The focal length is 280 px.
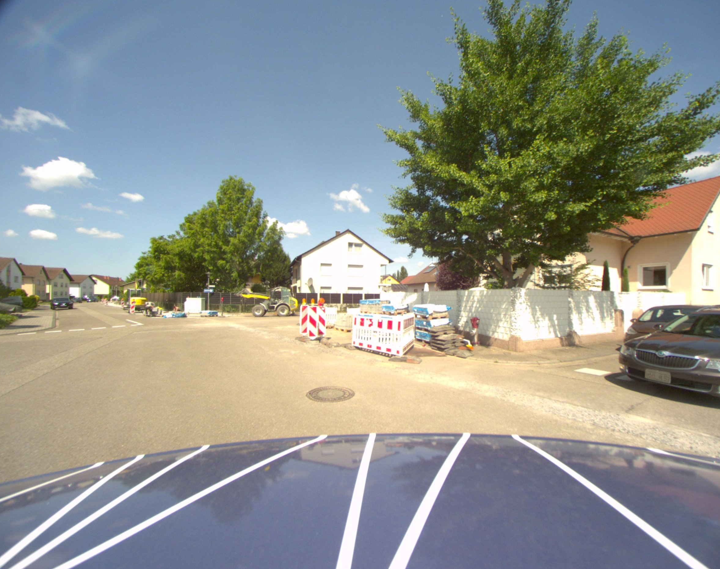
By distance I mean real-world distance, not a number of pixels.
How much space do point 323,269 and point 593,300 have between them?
2698 centimetres

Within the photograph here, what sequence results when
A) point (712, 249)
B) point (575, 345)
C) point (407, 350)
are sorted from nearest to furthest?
point (407, 350) → point (575, 345) → point (712, 249)

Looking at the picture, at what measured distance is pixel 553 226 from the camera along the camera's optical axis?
24.1 ft

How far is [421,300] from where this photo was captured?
543 inches

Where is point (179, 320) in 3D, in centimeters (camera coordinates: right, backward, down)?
(-1295, -2059, 259)

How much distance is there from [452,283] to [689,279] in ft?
40.7

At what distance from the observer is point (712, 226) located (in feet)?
48.2

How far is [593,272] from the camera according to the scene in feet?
47.6

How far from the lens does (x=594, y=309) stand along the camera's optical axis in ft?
32.5

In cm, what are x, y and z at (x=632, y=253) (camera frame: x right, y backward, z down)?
(1594, -1551, -182)

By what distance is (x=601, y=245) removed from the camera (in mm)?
14863

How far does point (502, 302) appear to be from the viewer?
8722mm

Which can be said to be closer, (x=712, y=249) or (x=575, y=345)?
(x=575, y=345)

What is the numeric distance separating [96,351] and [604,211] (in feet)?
50.5

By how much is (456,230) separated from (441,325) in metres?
3.33

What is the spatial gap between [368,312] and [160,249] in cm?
2507

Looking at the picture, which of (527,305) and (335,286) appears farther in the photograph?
(335,286)

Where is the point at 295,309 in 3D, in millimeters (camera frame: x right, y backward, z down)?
(-5368, -23606, 2153)

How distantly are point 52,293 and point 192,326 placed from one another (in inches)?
4025

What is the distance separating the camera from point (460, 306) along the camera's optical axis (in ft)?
35.4

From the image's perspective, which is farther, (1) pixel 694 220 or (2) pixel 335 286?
(2) pixel 335 286

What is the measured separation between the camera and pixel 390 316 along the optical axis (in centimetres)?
1300

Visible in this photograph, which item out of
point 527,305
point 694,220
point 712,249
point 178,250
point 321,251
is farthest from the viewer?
point 321,251
